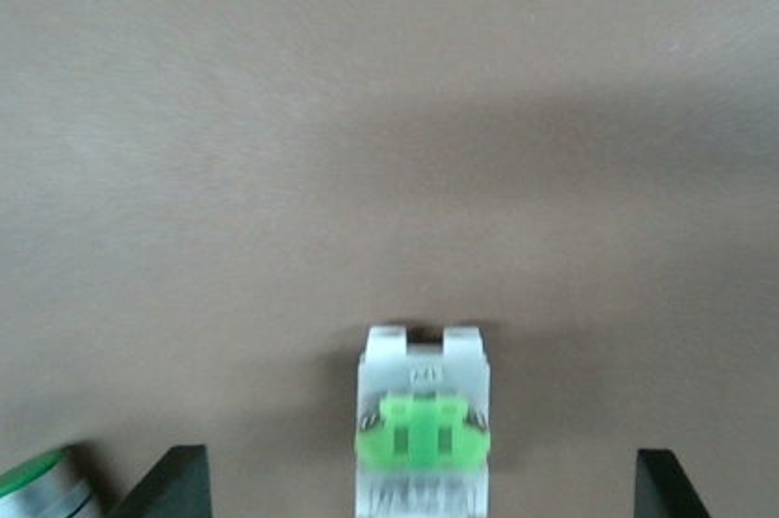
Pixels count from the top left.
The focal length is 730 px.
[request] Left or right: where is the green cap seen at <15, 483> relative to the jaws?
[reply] Left, I think.
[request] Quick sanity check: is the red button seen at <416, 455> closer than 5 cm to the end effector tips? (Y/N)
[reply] Y.
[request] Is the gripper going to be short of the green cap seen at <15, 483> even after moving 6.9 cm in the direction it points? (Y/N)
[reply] N.
